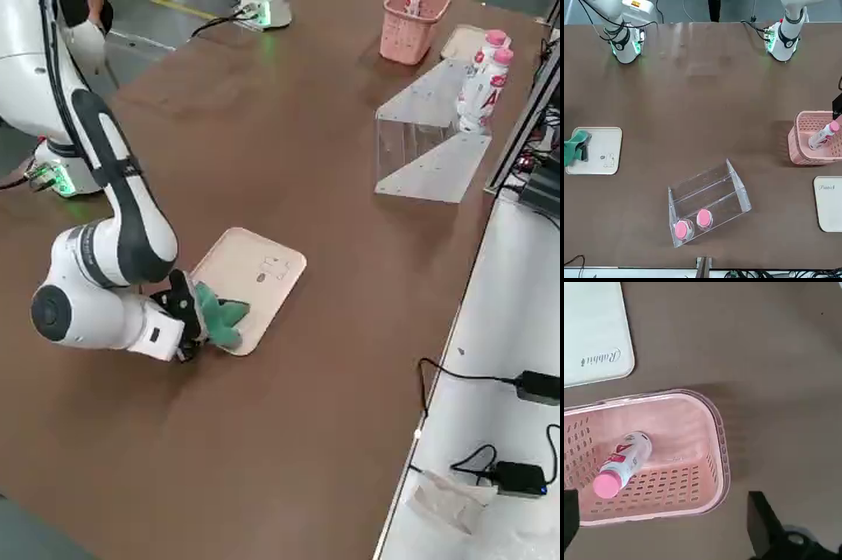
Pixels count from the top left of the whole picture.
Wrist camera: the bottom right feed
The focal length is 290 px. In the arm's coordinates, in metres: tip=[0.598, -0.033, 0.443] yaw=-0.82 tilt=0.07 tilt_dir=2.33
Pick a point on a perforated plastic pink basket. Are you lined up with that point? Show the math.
Perforated plastic pink basket: at (671, 484)
Spot straight below the gripper: (694, 399)
Error right in the picture ≈ -0.041 m
Error up in the picture ≈ -0.155 m
Picture right, in the arm's axes = (cos(yaw), sin(yaw)) = (cos(-0.82), sin(-0.82)) = (0.682, -0.731)
Picture up, in the arm's axes = (-sin(yaw), cos(yaw)) = (0.731, 0.682)
Move = error right · picture right + error up · picture up = -0.041 · (0.682, -0.731) + (-0.155) · (0.731, 0.682) = (-0.141, -0.076) m
Target = tip + move = (0.598, -0.033) + (-0.141, -0.076) = (0.457, -0.109) m
Length of the move = √((-0.141)² + (-0.076)²) = 0.160 m
Lined up (within 0.02 m)? 0.160 ≥ 0.02, so no
